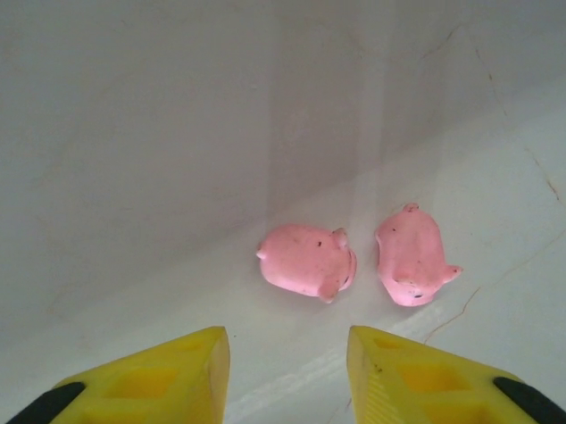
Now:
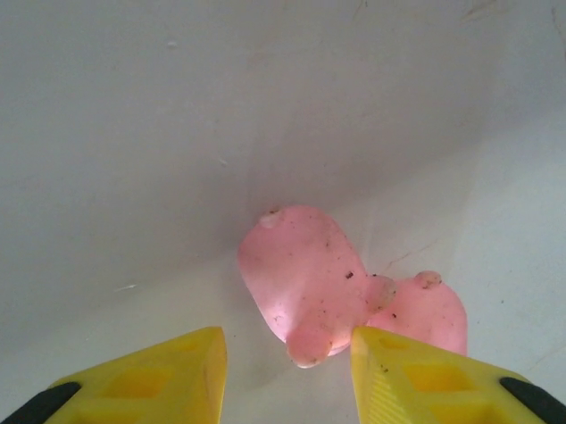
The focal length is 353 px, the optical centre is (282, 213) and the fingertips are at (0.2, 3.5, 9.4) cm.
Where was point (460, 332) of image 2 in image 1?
[435, 235]
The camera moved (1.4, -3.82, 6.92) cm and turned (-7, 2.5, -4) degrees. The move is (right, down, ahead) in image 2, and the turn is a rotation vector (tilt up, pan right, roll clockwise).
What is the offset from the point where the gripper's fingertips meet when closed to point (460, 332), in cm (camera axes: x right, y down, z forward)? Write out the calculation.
Match in image 1: (435, 235)
Lens distortion: small
Corrected for the turn = (435, 235) rotated by (7, -2.5, 4) degrees = (416, 202)
Parallax in y = 202 − 332 = -130 px
Pixels from centre = 202 − 213 = -11 px
Depth = (focal length × move down − pixels from centre × move ahead) / parallax = (353 × (-3.82) − (-11) × 6.92) / (-130) = (-1348.46 − (-76.12)) / (-130) = -1272.34 / (-130) = 9.8 cm
Right of the camera = (x − centre x) × depth / focal length = (460 − 282) × 9.8 / 353 = 4.9 cm
Down from the camera = (y − centre y) × depth / focal length = (332 − 213) × 9.8 / 353 = 3.3 cm
From the fingertips = (right, down, depth) − fingertips = (4.9, 3.3, 9.8) − (0.2, 3.5, 9.4) = (4.7, -0.2, 0.4) cm
Between the fingers? maybe
